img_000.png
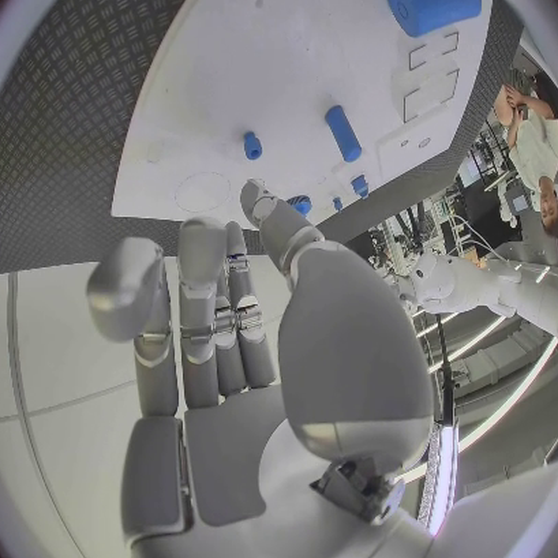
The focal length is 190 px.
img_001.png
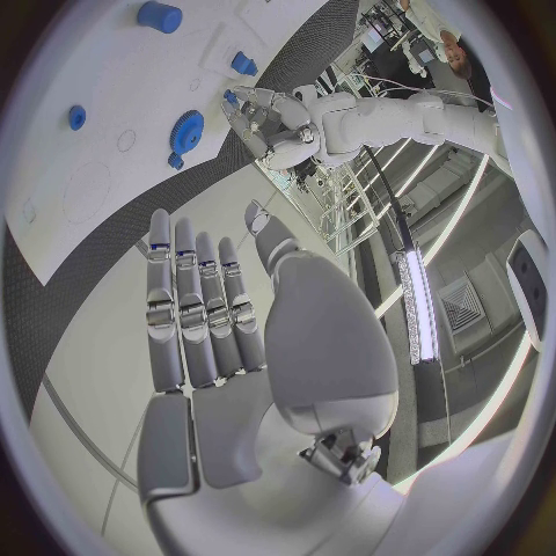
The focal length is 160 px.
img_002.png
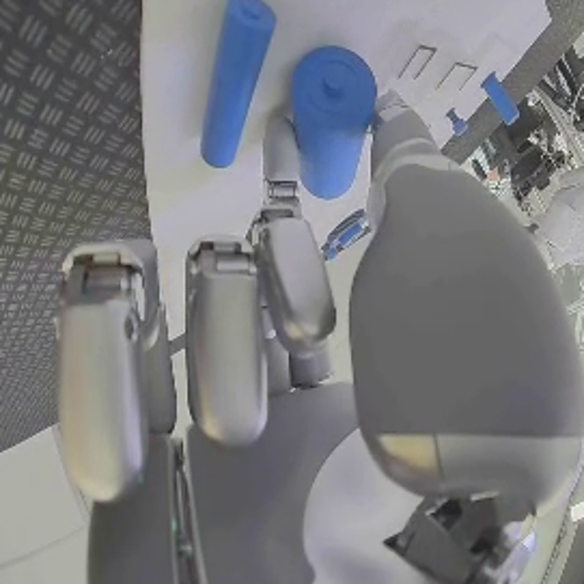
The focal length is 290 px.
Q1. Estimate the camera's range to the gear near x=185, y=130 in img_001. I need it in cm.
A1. 17.4 centimeters

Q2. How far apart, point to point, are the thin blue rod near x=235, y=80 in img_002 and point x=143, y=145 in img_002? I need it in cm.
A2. 4.6 centimeters

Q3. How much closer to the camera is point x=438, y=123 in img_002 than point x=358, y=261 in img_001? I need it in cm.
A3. 208.9 centimeters

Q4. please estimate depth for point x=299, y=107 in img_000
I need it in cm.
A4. 13.0 centimeters

